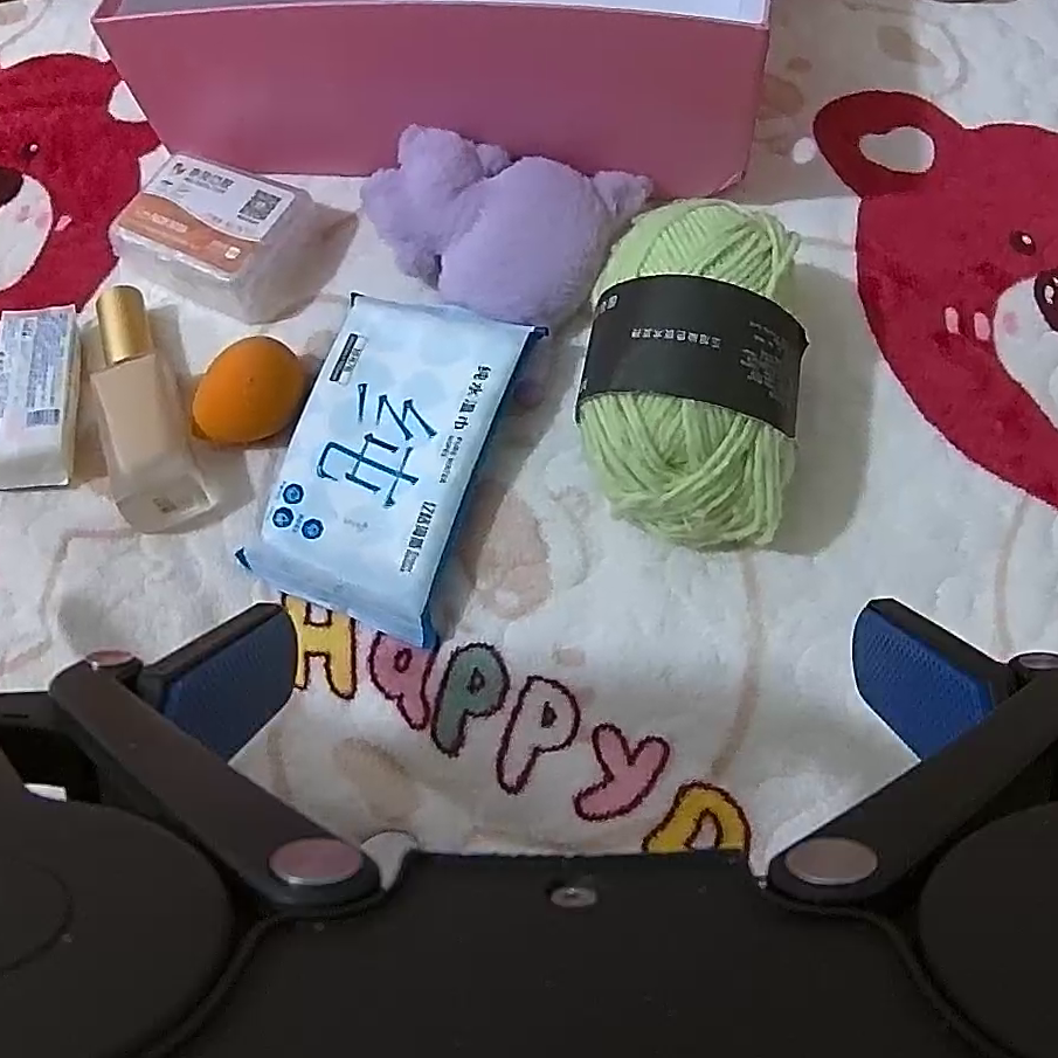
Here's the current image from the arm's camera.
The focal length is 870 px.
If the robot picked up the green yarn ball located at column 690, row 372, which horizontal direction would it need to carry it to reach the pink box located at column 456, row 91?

left

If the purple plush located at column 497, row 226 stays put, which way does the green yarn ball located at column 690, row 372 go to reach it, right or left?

left

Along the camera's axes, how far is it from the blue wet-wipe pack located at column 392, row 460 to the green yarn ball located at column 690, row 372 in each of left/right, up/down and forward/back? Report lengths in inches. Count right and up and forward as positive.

(+4, +1, -2)

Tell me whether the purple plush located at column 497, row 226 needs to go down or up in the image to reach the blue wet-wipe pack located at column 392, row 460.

down

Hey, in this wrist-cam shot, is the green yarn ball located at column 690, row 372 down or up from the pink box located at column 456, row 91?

down

